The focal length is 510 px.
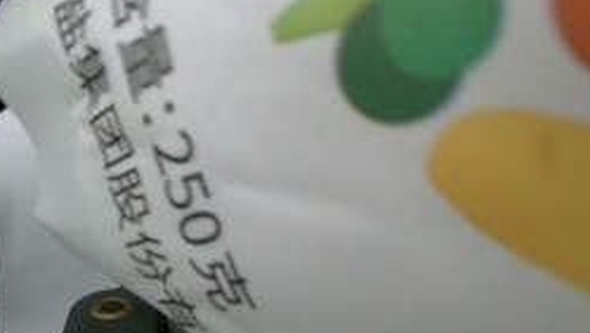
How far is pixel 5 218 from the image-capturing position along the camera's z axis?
0.859 ft

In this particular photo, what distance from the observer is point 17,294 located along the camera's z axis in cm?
21.6

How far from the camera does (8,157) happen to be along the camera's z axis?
12.10 inches

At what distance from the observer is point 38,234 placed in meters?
0.240

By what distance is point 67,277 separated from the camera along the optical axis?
0.689 ft

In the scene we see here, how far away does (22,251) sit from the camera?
235mm

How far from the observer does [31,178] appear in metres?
0.279

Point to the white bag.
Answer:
(402, 209)
